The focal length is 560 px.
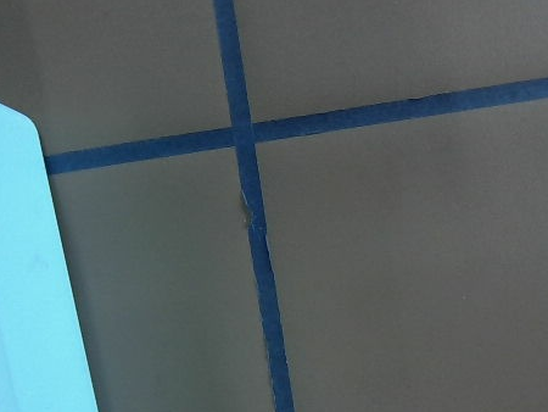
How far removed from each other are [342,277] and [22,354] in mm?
153

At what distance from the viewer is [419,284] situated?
0.290 m

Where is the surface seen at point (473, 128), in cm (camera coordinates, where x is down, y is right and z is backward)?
(-3.9, 10.1, -28.6)

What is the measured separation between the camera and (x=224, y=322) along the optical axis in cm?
29.5

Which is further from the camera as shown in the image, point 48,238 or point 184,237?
point 184,237

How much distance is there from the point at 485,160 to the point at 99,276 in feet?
0.684

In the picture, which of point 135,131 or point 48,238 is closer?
point 48,238

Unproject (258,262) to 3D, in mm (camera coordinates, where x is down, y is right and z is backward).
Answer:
(30, -8, -293)

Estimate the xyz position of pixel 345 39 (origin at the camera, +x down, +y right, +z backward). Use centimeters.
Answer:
(-8.4, 3.6, -28.7)

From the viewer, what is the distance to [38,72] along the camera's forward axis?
0.293m

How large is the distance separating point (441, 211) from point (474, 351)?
0.076 meters

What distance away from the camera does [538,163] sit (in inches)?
11.24

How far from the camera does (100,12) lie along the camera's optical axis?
29.1cm

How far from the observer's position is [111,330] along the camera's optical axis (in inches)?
11.67

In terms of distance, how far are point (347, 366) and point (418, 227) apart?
8.2cm

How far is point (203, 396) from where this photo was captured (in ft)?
0.972

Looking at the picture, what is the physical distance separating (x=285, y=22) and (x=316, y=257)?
4.74 inches

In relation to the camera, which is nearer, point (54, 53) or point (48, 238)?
point (48, 238)

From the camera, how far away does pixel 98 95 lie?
292mm

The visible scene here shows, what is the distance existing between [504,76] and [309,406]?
0.649 ft

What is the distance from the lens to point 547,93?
28.4 centimetres
